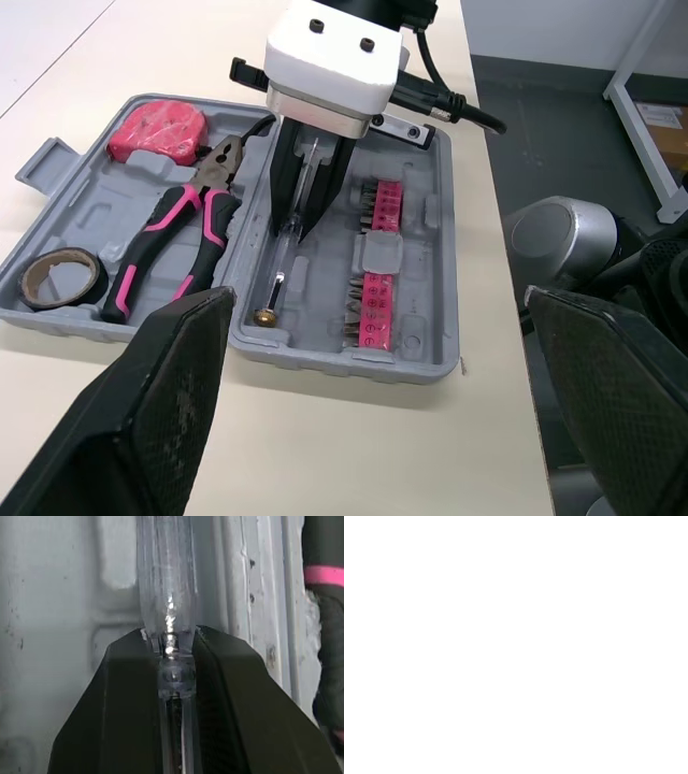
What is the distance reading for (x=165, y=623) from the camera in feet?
0.328

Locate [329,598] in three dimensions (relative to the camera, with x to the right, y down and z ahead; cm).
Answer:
(3.8, -1.2, 11.0)

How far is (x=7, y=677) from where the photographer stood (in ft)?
0.332

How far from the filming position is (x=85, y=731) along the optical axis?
68mm

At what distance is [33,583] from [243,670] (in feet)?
0.175

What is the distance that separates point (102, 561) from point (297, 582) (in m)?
0.045

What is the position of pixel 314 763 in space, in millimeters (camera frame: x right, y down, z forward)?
(20, 16, 65)

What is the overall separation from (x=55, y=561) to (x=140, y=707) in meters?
0.050

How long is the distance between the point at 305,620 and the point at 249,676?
0.035m

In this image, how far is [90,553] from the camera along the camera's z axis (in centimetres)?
10.3

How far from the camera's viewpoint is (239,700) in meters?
0.072

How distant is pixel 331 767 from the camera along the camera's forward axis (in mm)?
65

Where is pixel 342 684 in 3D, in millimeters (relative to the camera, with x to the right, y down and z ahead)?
(40, 9, 111)

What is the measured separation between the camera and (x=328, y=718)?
11.3cm

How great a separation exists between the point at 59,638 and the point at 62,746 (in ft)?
0.141

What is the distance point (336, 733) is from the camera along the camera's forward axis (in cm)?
11.6

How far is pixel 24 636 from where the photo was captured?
10.2 cm
